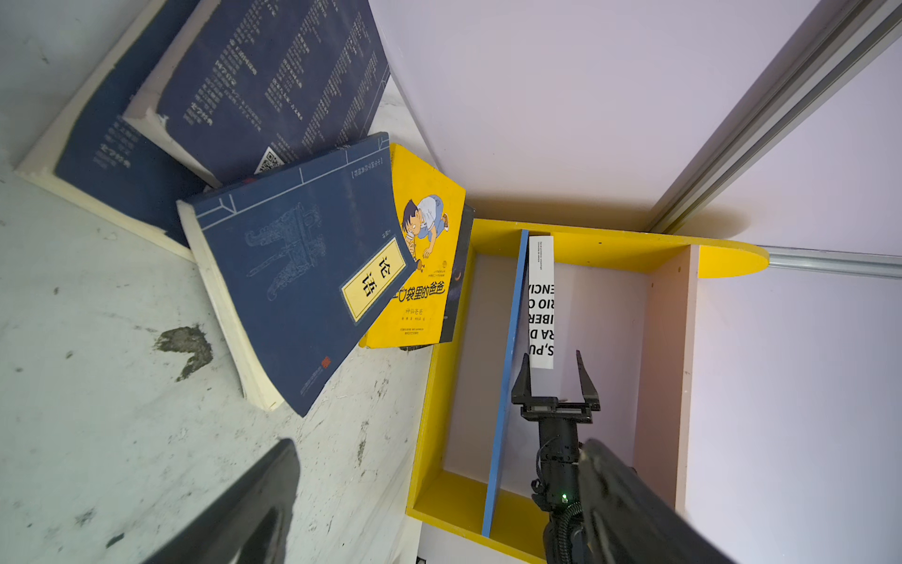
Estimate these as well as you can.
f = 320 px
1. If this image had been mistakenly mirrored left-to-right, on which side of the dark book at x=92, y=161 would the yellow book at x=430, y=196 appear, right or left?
left
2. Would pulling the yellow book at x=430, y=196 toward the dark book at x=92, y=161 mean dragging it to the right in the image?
no
